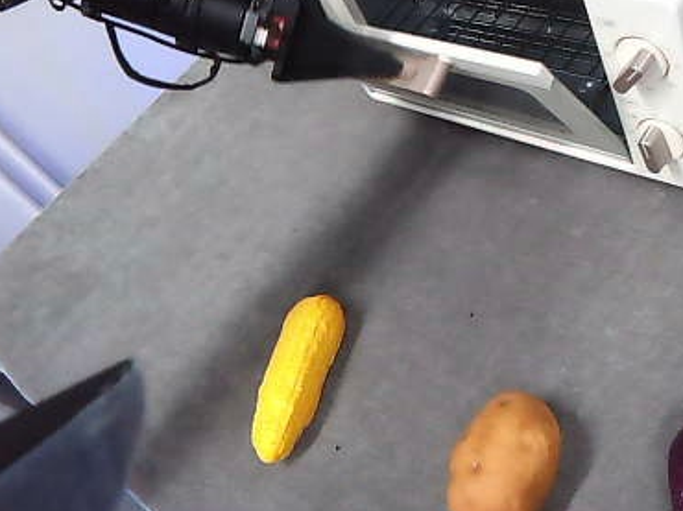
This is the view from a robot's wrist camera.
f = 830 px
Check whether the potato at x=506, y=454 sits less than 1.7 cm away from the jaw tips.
no
